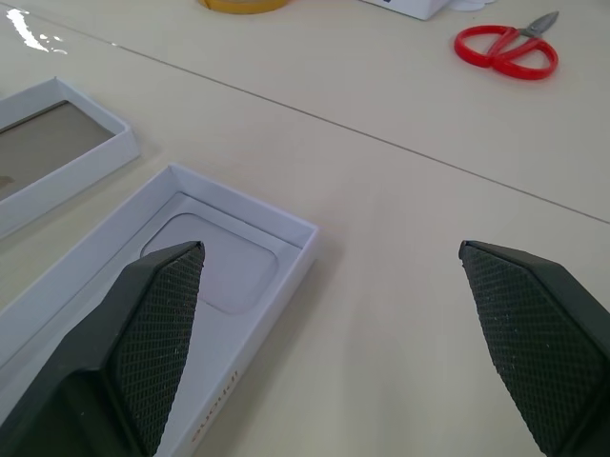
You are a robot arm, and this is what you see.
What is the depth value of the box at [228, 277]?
Depth: 8.0 in.

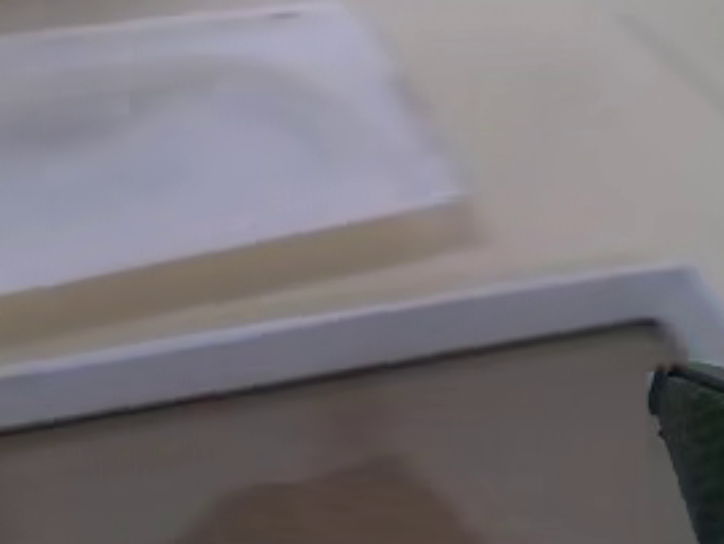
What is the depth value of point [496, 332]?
Depth: 10.0 in.

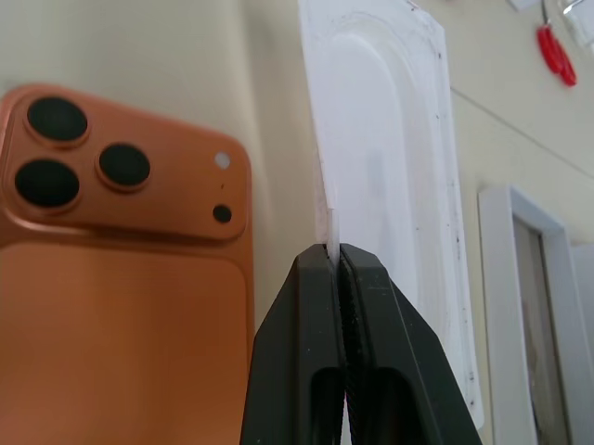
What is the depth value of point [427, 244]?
Depth: 6.4 in.

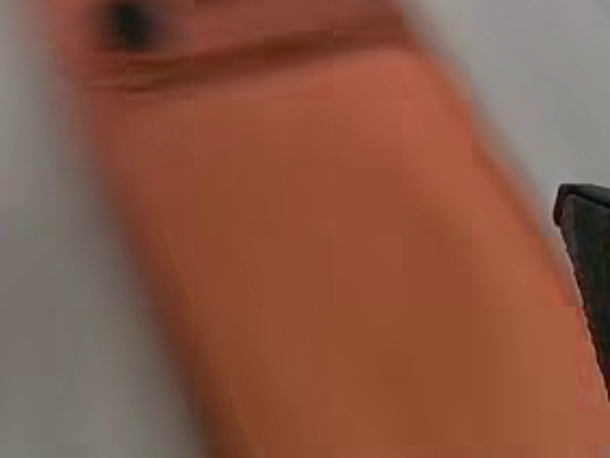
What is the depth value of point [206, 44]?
Depth: 6.2 in.

